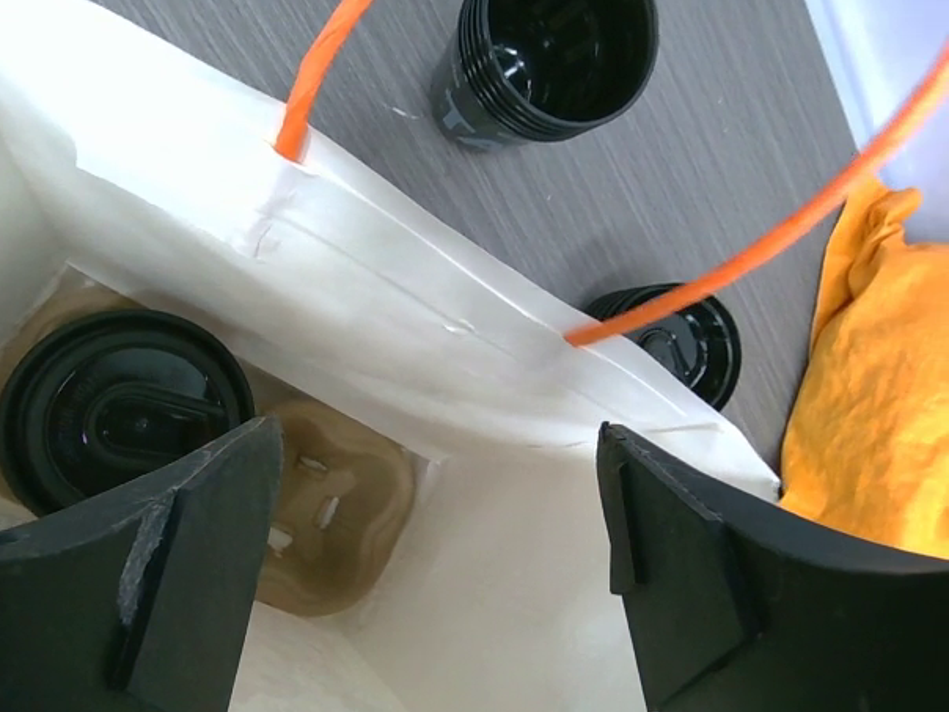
Suppose a hand presses on the camera-view right side of the black lid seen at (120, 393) and shoves it sideways; will the black lid go toward the gripper or away from the gripper?
away from the gripper

Relative to the black lid, is steering to the right a move away from or toward it?
away from

